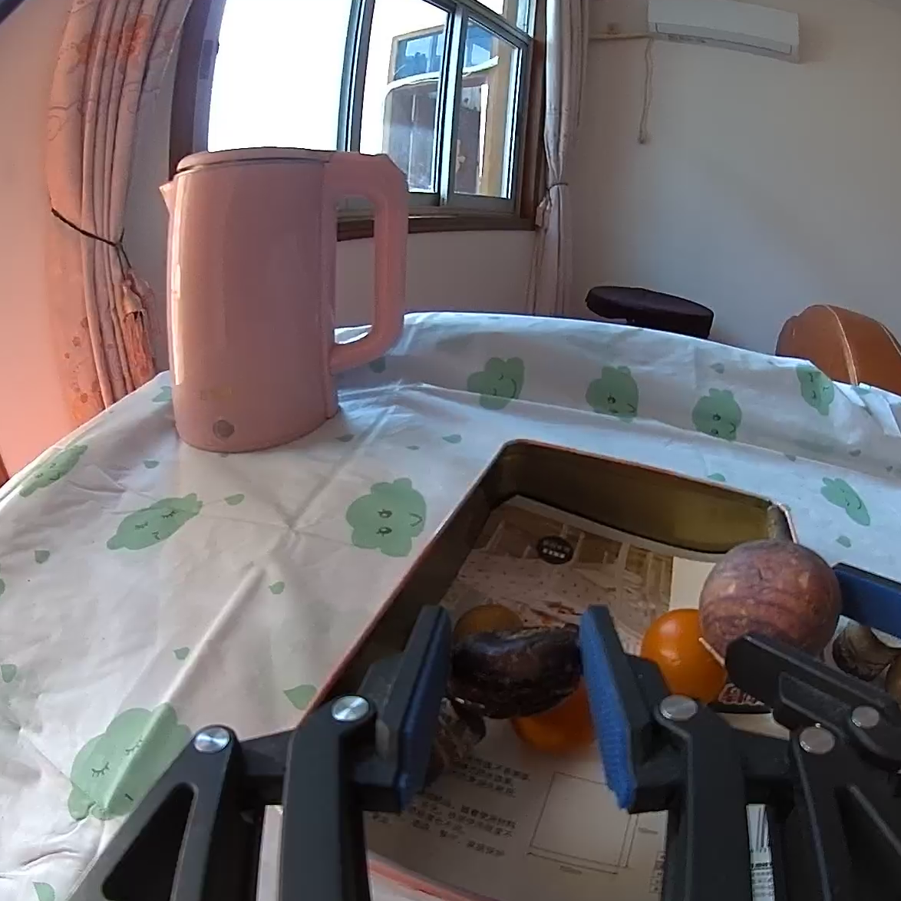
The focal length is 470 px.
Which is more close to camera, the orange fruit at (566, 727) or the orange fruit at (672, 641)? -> The orange fruit at (566, 727).
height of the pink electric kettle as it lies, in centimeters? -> ~20.0 cm.
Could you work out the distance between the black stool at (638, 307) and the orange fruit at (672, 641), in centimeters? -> ~196.4 cm.
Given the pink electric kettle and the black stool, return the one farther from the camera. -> The black stool.
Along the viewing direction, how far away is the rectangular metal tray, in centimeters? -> ~23.5 cm.
